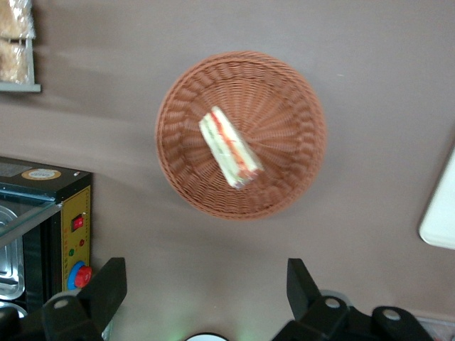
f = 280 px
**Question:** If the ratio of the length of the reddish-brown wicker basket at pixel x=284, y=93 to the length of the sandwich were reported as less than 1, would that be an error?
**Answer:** Yes.

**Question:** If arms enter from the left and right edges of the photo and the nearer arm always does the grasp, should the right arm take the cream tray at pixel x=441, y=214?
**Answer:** Yes.

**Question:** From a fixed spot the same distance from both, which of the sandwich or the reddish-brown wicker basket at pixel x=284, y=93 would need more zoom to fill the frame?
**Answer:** The sandwich.

